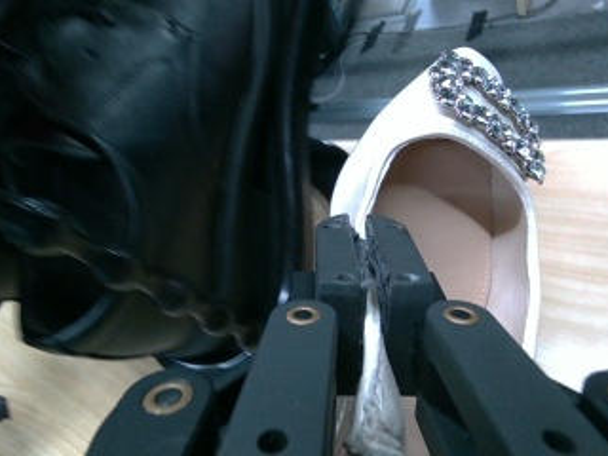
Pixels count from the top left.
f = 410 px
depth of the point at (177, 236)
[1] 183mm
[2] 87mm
[1]
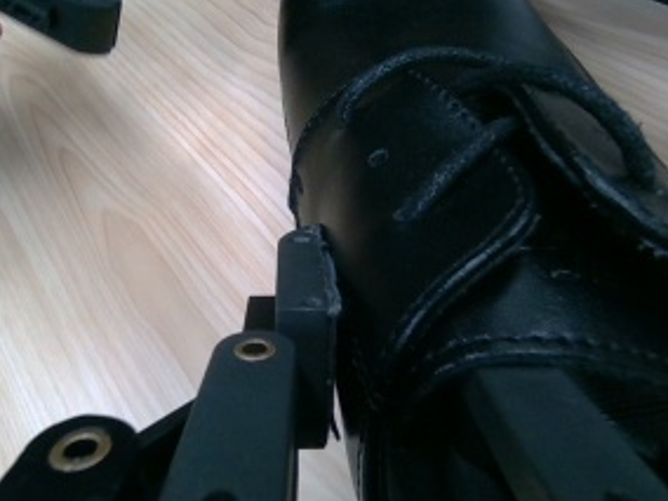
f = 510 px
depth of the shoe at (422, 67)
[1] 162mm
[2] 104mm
[2]
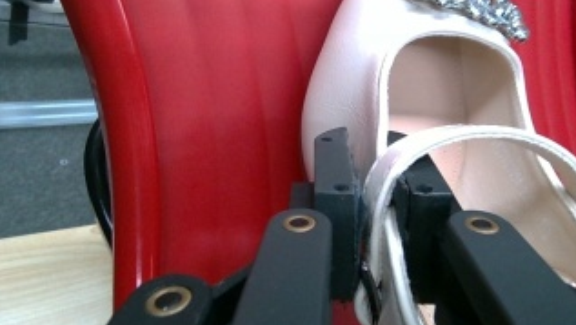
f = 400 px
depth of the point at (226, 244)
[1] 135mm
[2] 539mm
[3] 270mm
[1]
